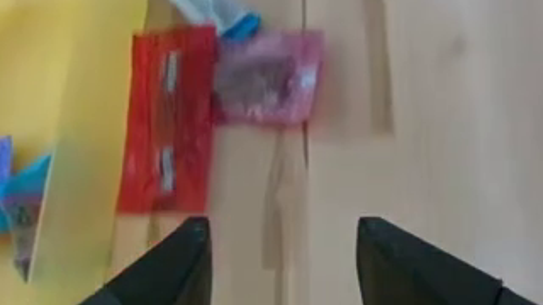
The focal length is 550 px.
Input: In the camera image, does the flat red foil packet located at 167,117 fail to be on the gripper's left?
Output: no
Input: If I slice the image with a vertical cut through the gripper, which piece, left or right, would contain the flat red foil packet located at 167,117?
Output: left
